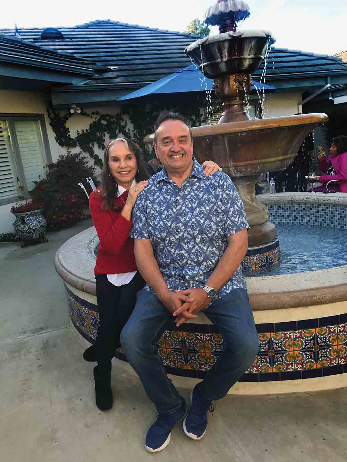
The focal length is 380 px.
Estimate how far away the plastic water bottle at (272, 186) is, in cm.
629.9
